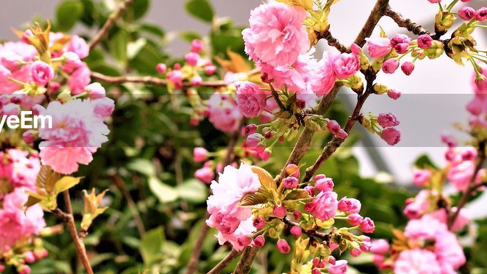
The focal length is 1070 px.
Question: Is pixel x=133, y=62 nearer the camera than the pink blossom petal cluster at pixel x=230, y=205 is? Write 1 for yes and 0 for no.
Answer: 0

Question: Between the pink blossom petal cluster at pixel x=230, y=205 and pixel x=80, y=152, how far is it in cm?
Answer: 13.9 cm.

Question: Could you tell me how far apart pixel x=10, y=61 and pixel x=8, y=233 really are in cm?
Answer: 14.7 cm.

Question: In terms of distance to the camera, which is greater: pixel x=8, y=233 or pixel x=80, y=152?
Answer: Pixel x=8, y=233.

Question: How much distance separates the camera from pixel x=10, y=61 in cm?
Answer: 78.7 cm.

